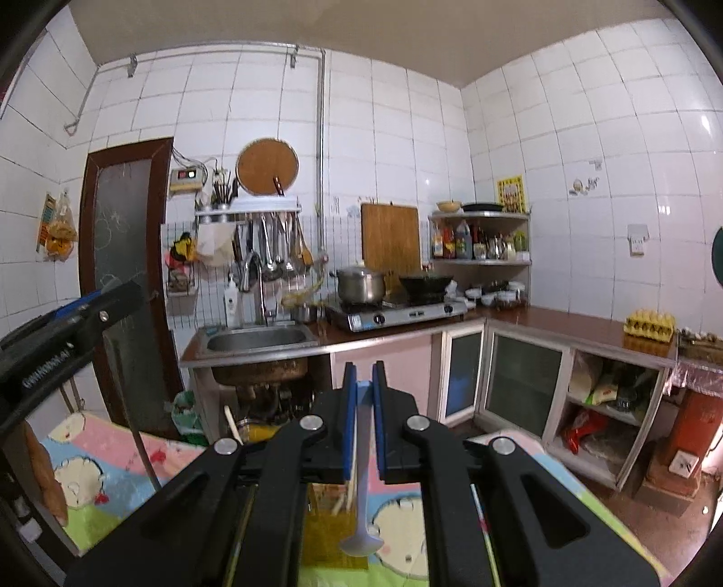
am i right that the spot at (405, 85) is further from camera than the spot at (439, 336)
Yep
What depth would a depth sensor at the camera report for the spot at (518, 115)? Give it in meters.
1.54 m
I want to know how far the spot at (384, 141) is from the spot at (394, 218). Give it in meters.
0.58 m
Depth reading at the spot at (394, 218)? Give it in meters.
1.78 m
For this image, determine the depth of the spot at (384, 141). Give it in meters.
1.72 m
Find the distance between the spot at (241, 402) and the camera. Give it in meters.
1.48 m
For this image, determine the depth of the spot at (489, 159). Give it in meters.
1.90 m
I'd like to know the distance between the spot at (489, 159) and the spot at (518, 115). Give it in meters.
0.47 m
